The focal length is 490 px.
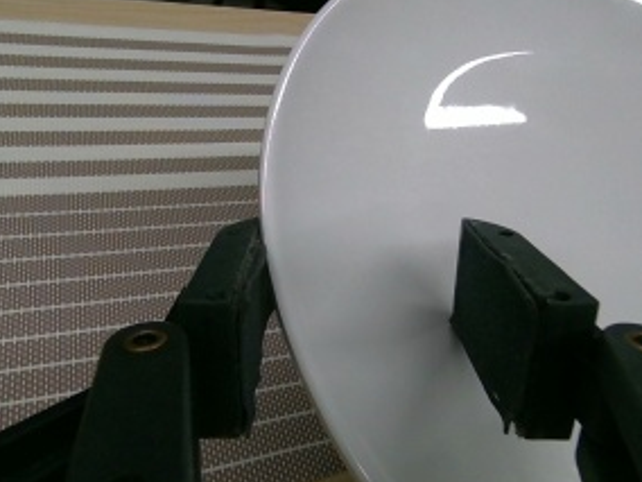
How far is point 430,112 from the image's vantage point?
142 millimetres

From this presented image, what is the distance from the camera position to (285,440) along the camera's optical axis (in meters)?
0.194

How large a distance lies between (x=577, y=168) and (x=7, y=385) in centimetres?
21.7

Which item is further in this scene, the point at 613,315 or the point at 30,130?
the point at 30,130

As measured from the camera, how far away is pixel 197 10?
1.202ft

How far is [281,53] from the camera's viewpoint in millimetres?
358

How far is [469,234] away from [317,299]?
0.031 m

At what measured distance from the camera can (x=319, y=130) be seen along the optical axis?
0.386ft

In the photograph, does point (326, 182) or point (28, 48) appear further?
point (28, 48)

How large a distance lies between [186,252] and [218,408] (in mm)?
170

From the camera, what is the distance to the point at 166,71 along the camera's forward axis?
31.4cm

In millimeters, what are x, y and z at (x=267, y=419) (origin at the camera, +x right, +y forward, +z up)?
(-21, 197, -72)

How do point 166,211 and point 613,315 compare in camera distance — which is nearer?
point 613,315

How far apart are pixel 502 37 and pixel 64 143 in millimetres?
219

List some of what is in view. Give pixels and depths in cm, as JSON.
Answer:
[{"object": "plate", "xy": [568, 191], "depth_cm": 15.6}]

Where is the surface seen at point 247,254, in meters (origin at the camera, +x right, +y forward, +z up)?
(-0.013, 0.086, -0.002)

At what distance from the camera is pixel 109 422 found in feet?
0.178

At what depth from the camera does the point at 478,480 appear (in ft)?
0.280
